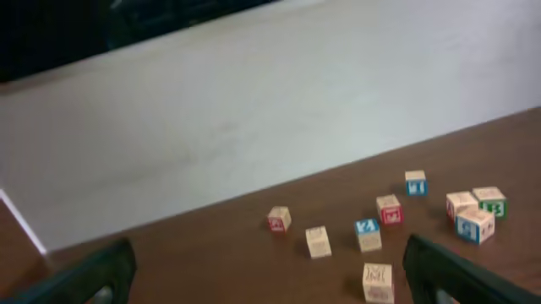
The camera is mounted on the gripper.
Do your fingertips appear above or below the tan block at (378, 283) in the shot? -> above
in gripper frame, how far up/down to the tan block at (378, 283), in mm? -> 190 millimeters down
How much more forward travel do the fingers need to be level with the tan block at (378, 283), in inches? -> 5.4 inches
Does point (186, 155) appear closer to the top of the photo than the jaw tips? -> yes
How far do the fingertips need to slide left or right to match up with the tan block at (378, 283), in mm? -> 119 millimeters right
